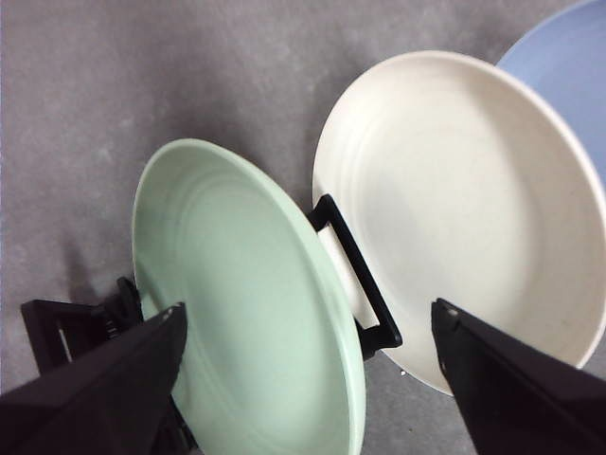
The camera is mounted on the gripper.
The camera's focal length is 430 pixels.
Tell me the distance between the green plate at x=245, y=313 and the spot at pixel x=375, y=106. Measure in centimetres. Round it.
~14 centimetres
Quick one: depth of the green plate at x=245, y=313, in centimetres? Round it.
I'd estimate 24 centimetres.
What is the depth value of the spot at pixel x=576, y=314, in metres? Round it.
Depth: 0.20 metres.
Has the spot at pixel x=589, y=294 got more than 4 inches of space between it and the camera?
yes
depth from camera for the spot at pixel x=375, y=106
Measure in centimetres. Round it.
Roughly 26 centimetres.
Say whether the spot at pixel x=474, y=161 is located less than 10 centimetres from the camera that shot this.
no
